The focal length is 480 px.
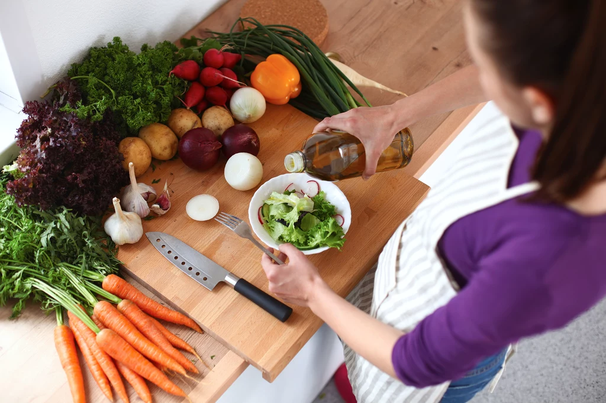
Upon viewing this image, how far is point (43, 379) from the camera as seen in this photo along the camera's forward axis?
2.97ft

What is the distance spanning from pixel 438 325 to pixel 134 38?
1.16m

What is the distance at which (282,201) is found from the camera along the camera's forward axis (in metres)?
1.07

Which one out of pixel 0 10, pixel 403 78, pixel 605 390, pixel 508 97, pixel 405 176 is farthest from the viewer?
pixel 605 390

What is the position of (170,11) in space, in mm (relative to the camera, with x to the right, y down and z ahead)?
(-395, -569, 1427)

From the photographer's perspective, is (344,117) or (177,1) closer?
(344,117)

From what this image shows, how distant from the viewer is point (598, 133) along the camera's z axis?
0.45 m

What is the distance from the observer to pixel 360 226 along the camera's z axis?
1.13 metres

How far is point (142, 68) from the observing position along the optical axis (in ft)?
3.76

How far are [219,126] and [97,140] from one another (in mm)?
303

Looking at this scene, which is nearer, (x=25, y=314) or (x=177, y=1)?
(x=25, y=314)

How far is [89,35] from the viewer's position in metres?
1.18

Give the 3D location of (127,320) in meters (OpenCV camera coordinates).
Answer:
(-0.35, 0.24, 0.96)

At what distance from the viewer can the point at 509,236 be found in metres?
0.57

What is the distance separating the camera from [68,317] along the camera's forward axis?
98 centimetres

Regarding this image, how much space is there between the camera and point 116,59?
114cm

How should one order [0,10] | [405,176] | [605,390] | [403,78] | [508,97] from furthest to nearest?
[605,390], [403,78], [405,176], [0,10], [508,97]

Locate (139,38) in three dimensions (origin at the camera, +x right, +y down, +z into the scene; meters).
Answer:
(-0.47, -0.47, 1.37)

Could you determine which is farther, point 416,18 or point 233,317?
point 416,18

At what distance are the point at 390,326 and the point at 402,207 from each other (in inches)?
15.7

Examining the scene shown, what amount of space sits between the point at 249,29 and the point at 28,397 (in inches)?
42.2

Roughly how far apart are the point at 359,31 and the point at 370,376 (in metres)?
1.10

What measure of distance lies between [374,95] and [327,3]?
46cm
